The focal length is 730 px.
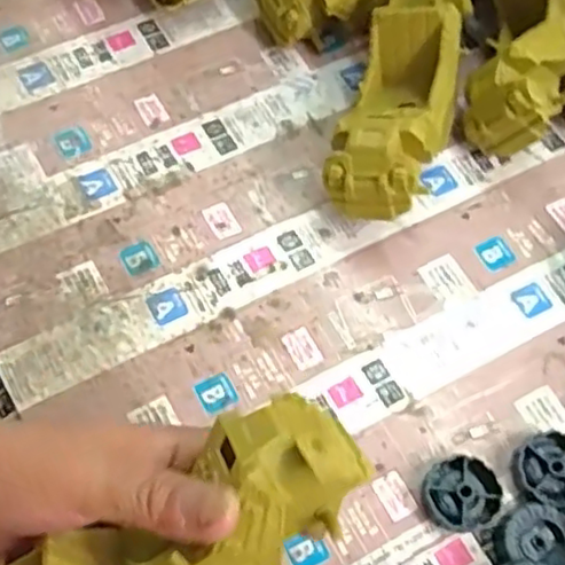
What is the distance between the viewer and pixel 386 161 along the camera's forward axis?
0.416 meters

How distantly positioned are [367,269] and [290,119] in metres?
0.120

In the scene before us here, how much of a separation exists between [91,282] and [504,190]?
0.862 ft

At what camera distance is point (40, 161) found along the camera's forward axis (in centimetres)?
46.4

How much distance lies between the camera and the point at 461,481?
37.4cm

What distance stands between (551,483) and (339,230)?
18.6cm

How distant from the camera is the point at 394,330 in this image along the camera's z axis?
426mm

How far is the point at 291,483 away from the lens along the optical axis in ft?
0.851

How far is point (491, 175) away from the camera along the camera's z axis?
0.487 m

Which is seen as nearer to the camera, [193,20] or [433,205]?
[433,205]

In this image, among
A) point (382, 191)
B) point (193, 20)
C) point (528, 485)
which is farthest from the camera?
point (193, 20)

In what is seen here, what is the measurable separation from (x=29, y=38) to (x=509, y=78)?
313mm

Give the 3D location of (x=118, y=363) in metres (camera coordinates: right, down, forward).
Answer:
(-0.091, 0.046, 0.400)

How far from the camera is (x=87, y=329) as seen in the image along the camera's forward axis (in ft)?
1.340

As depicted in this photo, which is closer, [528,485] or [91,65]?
[528,485]

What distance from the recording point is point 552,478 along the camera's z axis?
381 mm

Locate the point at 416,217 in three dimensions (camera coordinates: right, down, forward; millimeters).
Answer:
(81, -38, 466)

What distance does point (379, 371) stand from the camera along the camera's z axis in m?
0.412

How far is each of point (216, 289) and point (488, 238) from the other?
0.170 meters

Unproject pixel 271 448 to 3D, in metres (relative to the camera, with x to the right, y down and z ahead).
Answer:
(-0.004, 0.061, 0.262)

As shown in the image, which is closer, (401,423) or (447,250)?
(401,423)

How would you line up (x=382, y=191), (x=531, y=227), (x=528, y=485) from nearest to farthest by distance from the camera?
(x=528, y=485) < (x=382, y=191) < (x=531, y=227)

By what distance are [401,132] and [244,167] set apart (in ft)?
0.349
